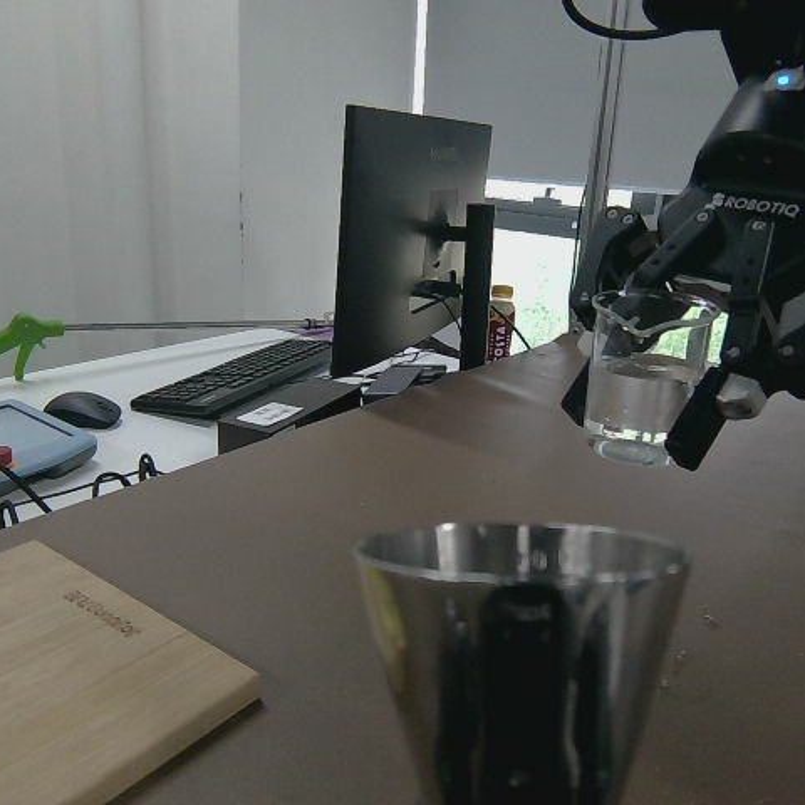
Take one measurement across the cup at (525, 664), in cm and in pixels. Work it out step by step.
Physical span ≈ 5.9 cm
Edges: (384, 664), (658, 664)
Apparent span = 658 - 384 = 274 px
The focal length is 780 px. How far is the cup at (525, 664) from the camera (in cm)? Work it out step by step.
Distance from the camera = focal length · physical span / apparent span = 780 · 5.9 / 274 = 16.8 cm
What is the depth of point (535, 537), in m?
0.21
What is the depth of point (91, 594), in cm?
51.0
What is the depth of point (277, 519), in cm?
66.2
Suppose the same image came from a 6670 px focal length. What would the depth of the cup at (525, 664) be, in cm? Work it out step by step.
Distance from the camera = focal length · physical span / apparent span = 6670 · 5.9 / 274 = 143.6 cm
